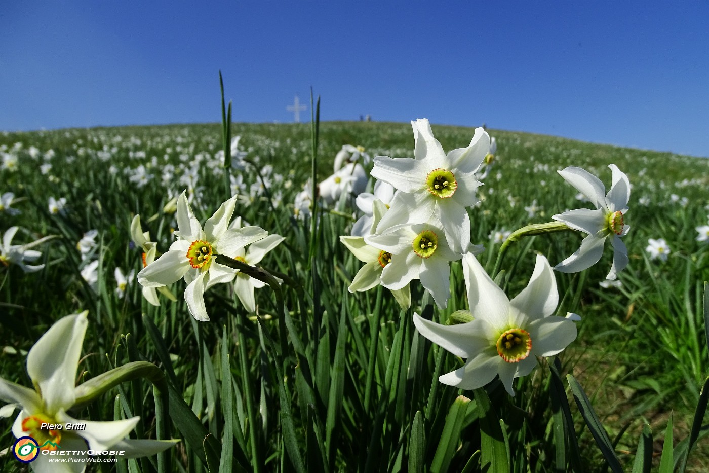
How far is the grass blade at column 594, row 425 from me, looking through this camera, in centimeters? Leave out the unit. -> 20.7
